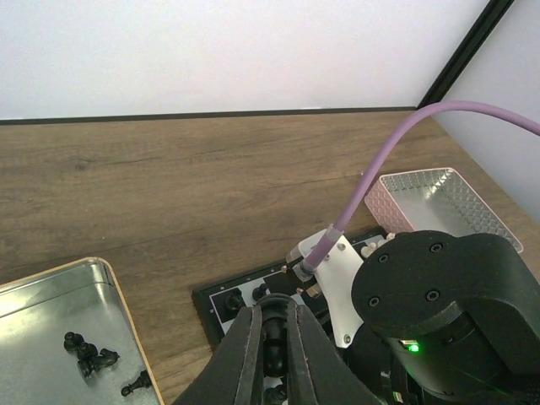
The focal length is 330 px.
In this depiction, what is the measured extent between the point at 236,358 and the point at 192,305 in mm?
312

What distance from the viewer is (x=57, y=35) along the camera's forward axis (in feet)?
1.36

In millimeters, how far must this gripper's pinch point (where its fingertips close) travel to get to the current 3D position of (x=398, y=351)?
79

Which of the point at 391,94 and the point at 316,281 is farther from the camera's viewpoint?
the point at 391,94

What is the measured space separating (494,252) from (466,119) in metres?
0.76

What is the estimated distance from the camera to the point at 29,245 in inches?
13.89

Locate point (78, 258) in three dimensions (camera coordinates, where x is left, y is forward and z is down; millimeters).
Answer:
(213, 357, 58)

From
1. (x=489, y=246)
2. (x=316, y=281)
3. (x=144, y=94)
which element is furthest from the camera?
(x=144, y=94)

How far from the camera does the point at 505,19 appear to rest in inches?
25.96

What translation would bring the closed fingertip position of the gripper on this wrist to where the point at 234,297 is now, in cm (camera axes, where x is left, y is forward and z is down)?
(4.1, 25.6, 6.3)

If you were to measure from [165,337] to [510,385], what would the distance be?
0.941ft

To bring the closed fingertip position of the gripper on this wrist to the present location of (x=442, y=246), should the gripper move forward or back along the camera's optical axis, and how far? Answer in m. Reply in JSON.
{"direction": "forward", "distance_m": 0.053}

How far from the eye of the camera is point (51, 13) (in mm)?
397

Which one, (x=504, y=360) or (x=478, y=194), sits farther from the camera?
(x=478, y=194)

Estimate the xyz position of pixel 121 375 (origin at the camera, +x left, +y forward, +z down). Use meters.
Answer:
(0.138, 0.298, 0.155)

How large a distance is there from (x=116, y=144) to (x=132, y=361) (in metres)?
0.30

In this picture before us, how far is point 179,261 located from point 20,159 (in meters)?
0.25

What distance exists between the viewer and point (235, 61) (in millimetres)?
541

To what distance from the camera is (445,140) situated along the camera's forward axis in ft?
2.35

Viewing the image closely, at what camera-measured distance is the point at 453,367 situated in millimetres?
138

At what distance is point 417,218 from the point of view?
0.53m

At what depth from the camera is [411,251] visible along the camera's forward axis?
0.16m

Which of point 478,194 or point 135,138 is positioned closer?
point 135,138

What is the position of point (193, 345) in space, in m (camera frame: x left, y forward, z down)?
(0.080, 0.330, 0.141)

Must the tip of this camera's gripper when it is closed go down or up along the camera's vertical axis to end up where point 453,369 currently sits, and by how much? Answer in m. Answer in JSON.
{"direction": "down", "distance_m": 0.034}

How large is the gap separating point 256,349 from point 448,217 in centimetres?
56.2

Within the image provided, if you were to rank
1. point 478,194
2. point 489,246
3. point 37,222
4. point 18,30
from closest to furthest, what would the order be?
point 489,246
point 37,222
point 18,30
point 478,194
